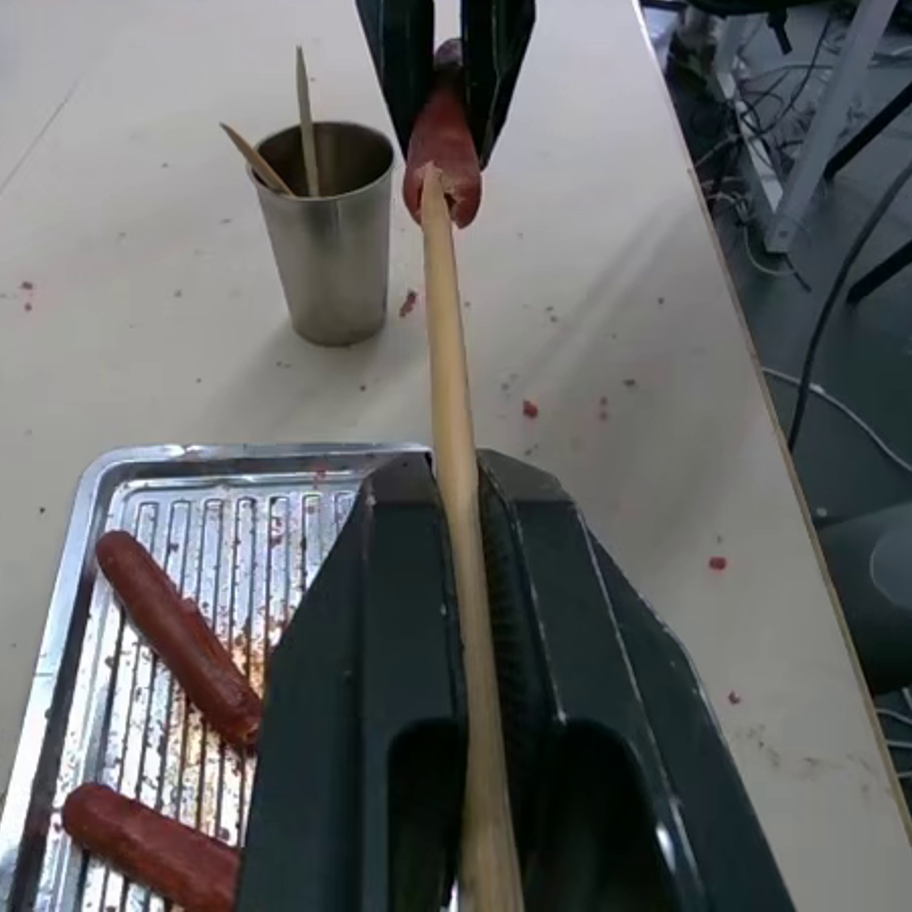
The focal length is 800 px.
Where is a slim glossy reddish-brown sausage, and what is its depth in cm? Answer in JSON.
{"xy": [171, 623], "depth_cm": 25.3}
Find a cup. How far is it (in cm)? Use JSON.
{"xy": [327, 238], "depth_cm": 31.4}
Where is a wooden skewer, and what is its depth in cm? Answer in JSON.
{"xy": [489, 862], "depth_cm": 6.3}
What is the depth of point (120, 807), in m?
0.216
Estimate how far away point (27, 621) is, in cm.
27.1
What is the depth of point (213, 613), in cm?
26.6
